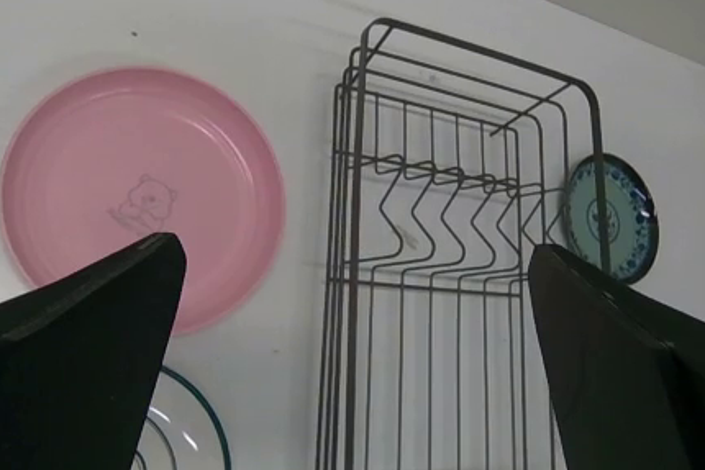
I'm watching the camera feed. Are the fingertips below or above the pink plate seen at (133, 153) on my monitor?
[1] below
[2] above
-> [1]
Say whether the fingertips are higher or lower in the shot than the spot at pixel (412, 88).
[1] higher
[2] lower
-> [2]
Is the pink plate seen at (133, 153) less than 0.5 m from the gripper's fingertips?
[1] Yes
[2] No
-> [1]
